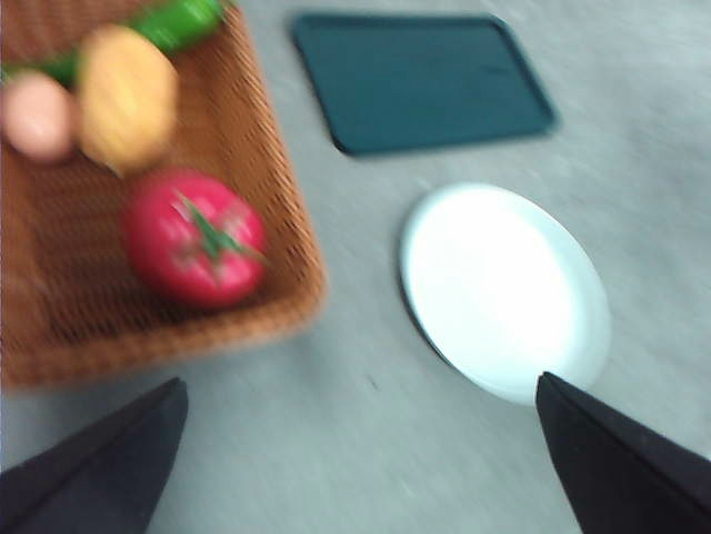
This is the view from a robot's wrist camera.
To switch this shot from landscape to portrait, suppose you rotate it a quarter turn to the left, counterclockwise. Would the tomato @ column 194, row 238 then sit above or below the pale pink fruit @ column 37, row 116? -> Above
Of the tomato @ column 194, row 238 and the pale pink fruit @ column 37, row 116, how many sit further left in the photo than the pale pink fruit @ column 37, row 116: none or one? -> None
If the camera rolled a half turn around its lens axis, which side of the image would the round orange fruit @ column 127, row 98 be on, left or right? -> Right
